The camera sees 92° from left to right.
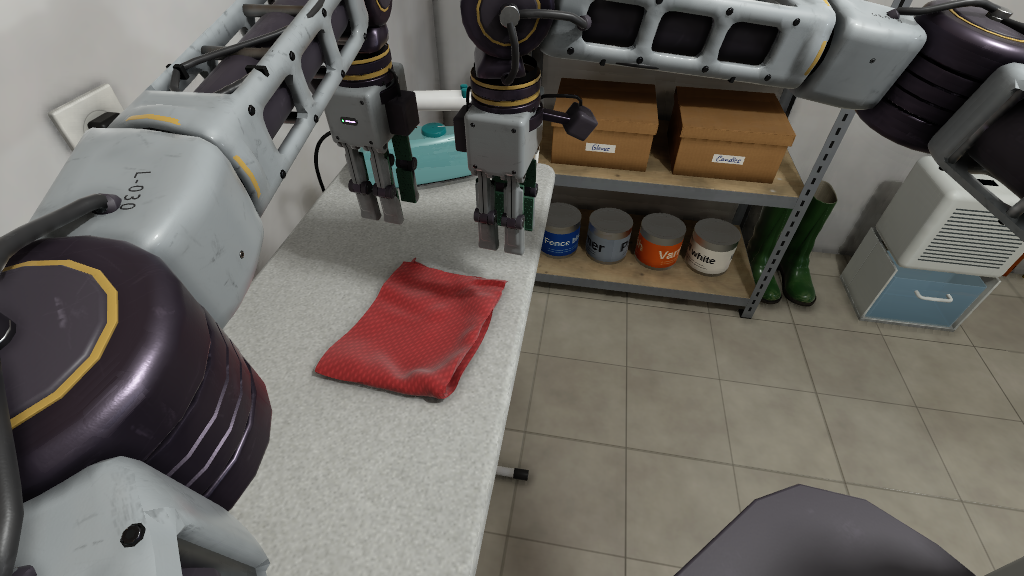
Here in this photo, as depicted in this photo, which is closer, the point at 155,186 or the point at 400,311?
the point at 155,186

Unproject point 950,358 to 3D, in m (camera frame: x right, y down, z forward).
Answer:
(1.501, 0.241, 1.699)

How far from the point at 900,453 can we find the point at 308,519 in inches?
65.87

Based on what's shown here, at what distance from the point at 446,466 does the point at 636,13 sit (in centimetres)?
43.5

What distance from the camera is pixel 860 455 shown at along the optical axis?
4.724ft

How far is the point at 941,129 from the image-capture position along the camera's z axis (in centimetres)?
42.6

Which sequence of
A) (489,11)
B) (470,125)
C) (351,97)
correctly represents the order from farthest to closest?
(351,97)
(470,125)
(489,11)

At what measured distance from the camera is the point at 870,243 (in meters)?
1.81

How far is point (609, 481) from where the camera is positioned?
1.38 meters

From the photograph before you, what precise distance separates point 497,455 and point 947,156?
0.48m

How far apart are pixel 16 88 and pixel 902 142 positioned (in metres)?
0.86

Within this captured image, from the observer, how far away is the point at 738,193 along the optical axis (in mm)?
1489

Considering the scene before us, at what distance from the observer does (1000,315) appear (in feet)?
6.06

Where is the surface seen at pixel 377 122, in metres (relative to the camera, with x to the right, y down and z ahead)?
(-0.133, -0.163, 0.489)

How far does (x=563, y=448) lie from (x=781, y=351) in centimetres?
86.2

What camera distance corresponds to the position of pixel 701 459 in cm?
142.7

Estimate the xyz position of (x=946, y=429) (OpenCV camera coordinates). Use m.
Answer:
(1.316, 0.428, 1.503)

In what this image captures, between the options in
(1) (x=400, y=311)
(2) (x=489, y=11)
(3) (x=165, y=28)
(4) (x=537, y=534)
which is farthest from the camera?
(4) (x=537, y=534)

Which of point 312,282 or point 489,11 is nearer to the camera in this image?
point 489,11

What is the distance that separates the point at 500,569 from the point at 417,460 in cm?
89.7

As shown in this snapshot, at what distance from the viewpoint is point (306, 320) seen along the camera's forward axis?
2.037 feet

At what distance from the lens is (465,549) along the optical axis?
431mm

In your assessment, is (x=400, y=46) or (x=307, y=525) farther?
(x=400, y=46)
